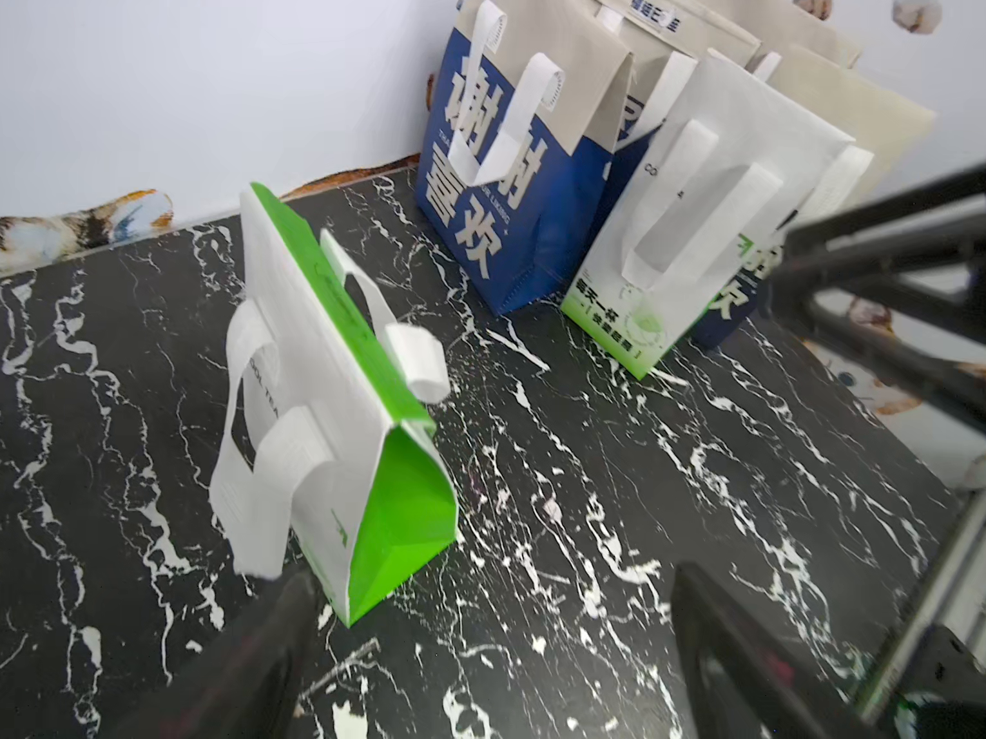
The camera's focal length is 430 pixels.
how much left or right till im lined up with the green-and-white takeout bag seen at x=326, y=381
6.1 cm to the left

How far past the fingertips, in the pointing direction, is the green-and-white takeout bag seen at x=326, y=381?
7.1 cm

